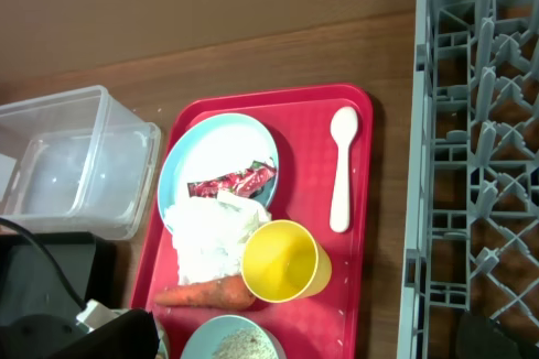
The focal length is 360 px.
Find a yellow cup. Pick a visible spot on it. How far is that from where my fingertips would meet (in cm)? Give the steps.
Where the fingertips would meet: pixel (303, 327), depth ~ 9.5 cm
Yellow cup: pixel (287, 267), depth ~ 39.5 cm
Forward = object depth - fingertip depth = 39.5 - 9.5 = 30.0 cm
Right of the fingertips ~ -1.8 cm
Down from the fingertips ~ 4.4 cm
Distance = sqrt(forward**2 + right**2 + down**2) = sqrt(30.0**2 + (-1.8)**2 + 4.4**2) = 30.4 cm
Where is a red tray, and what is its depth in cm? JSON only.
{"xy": [311, 323], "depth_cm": 38.2}
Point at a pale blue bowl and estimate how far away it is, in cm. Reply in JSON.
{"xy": [215, 126], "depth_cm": 50.5}
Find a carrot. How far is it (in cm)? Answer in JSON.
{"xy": [225, 294], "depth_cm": 38.8}
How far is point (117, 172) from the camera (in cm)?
49.3
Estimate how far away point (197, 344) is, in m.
0.383
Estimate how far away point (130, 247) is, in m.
0.510
